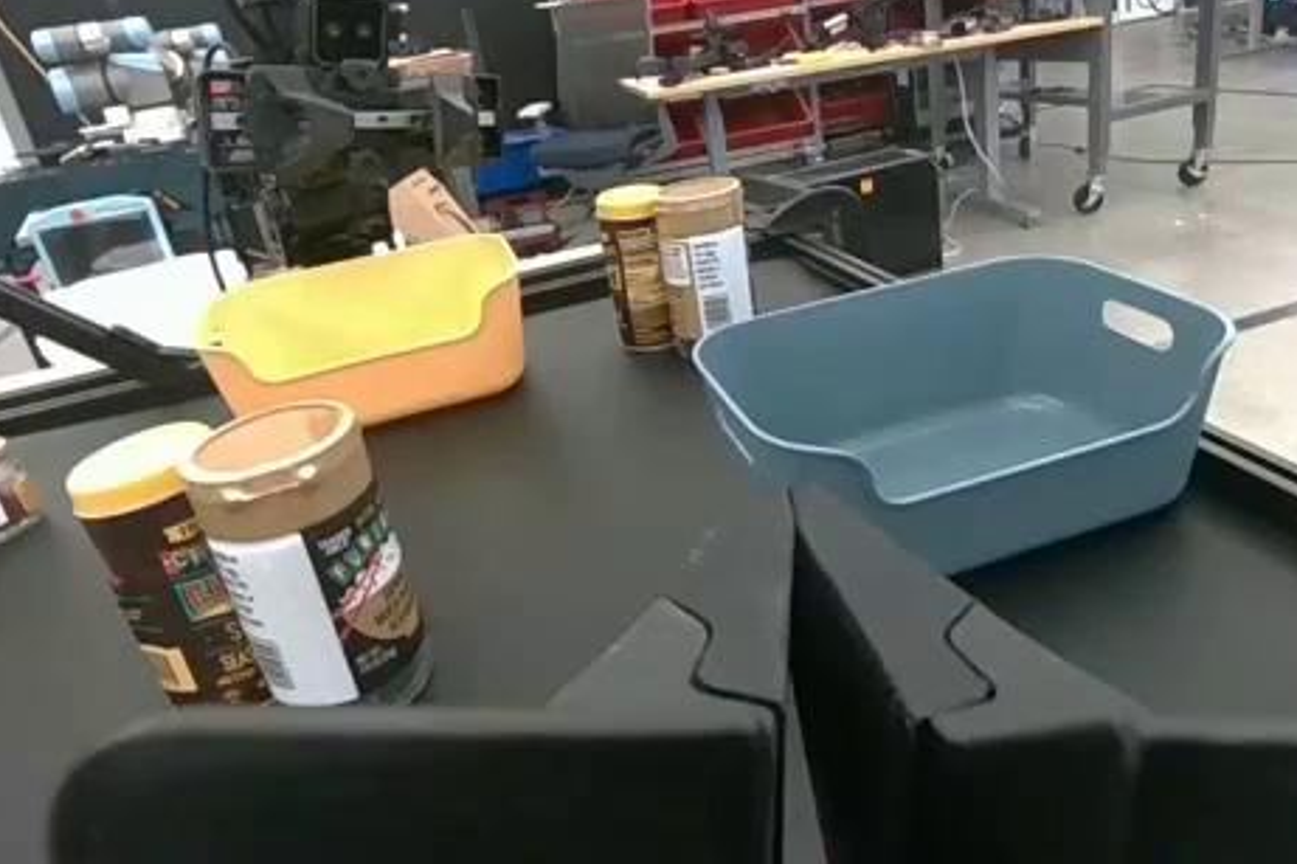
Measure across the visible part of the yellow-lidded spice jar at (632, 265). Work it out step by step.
Physical size ≈ 11.2 cm
Edges: (626, 186), (640, 349)
Size in pixels = √((640 − 626)² + (349 − 186)²) = 164 px
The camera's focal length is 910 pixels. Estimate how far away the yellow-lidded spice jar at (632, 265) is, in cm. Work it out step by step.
Depth = focal length × physical size / size in pixels = 910 × 11.2 / 164 = 62.1 cm
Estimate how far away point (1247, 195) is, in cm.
357.8
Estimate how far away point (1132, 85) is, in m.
4.409
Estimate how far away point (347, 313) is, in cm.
66.5
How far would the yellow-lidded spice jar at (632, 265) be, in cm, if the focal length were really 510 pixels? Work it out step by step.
Depth = focal length × physical size / size in pixels = 510 × 11.2 / 164 = 34.8 cm
